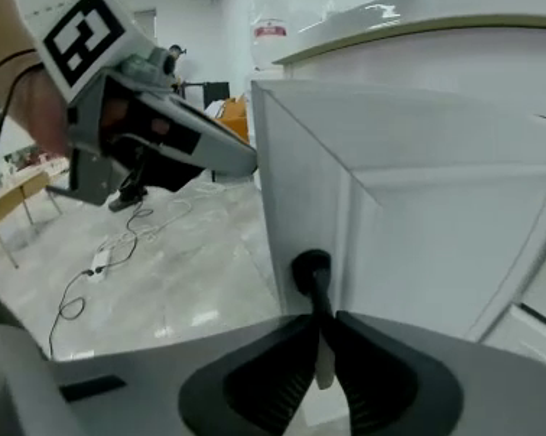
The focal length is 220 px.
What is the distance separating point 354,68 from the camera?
0.31 metres

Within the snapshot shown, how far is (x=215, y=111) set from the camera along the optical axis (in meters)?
2.94

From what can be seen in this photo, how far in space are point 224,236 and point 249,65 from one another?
6.584 ft

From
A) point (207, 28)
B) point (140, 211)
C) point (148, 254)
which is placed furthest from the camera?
point (207, 28)

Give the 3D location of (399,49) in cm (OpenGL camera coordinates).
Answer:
(16.5, 23.8, -22.2)

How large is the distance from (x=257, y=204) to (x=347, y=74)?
121.9 cm

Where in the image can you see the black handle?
[312,276]

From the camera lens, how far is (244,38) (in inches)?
82.50

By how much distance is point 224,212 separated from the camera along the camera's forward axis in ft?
4.69

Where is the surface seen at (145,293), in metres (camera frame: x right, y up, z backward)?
(-0.525, -0.303, -0.842)

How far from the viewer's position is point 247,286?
84.7 centimetres

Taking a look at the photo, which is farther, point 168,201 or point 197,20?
point 197,20

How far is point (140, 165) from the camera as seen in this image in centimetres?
19.2

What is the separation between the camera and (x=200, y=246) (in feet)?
3.66

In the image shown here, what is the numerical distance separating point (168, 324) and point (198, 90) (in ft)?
11.10

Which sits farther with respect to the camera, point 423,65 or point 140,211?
point 140,211

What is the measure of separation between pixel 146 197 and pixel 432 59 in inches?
81.33

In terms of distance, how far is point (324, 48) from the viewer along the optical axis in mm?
342
